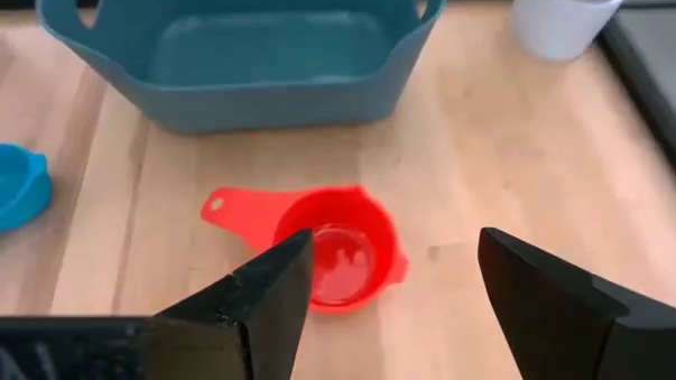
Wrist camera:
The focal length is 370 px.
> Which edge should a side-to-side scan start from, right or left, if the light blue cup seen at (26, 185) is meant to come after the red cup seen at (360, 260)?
right
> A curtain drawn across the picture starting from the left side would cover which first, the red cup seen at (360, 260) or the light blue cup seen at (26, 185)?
the light blue cup
